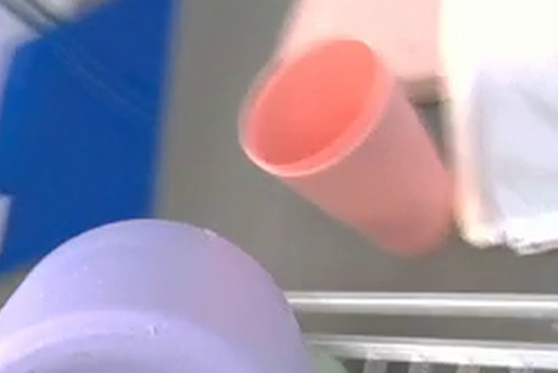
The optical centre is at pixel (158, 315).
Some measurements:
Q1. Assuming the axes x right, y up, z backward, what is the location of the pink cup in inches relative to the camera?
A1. (4.1, 4.6, -20.3)

